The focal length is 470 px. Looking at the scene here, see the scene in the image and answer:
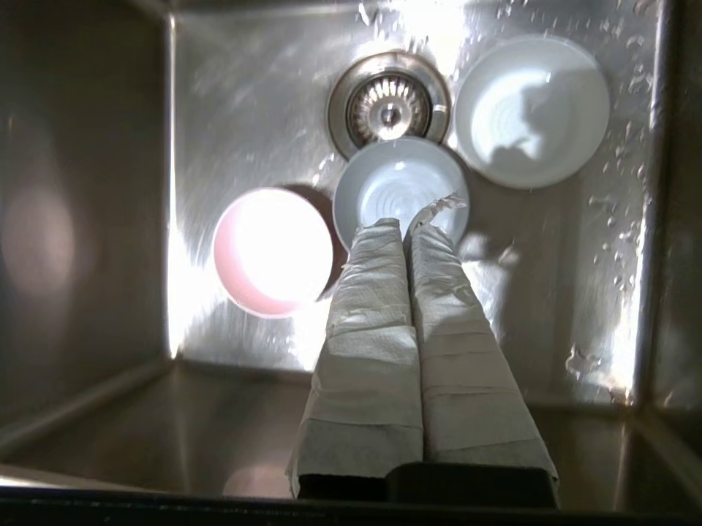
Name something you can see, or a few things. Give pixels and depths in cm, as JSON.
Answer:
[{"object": "blue bowl", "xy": [398, 183], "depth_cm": 44.8}, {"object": "pink bowl", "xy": [271, 253], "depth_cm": 48.8}]

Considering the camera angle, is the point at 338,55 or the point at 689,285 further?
the point at 338,55

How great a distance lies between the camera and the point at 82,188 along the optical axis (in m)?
0.419

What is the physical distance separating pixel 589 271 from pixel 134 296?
1.459ft

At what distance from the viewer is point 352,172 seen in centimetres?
43.8

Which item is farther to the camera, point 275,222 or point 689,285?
point 275,222

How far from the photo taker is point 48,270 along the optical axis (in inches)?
15.38

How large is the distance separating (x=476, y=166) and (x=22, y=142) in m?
0.367

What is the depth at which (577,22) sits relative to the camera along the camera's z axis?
1.329 feet

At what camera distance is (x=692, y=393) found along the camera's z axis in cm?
32.6

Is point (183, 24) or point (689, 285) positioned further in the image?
point (183, 24)

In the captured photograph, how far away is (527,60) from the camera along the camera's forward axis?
0.389 m

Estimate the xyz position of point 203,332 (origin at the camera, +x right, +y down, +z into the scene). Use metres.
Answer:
(-0.160, 0.076, 0.516)

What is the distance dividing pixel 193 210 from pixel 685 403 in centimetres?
47.5

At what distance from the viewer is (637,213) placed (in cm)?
40.7

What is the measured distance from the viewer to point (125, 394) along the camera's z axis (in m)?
0.456

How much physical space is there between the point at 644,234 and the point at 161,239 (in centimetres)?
47.7

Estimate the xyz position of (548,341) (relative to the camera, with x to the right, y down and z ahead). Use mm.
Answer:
(186, 74, 440)
